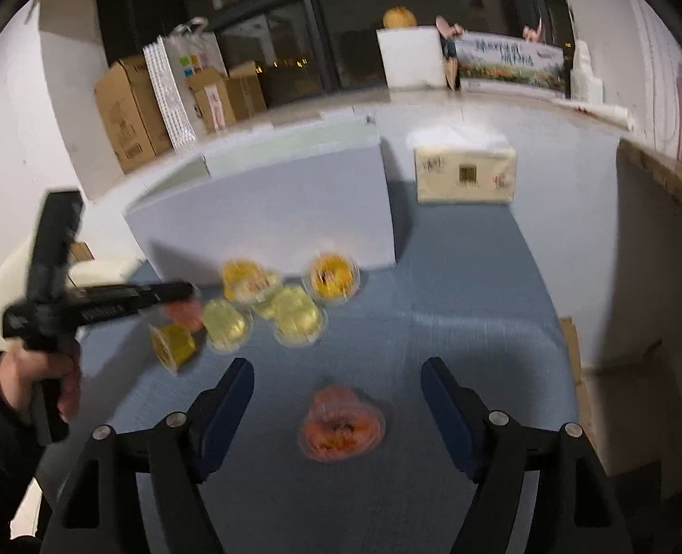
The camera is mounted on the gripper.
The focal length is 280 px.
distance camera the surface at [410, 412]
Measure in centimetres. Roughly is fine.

15 centimetres.

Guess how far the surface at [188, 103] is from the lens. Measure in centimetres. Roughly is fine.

About 66 centimetres.

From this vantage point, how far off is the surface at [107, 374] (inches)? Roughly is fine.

About 9 inches from the camera.

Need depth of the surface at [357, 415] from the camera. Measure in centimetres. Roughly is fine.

About 14 centimetres.

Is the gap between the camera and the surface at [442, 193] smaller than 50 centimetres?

yes

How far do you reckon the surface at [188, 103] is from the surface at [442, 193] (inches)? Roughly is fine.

32 inches

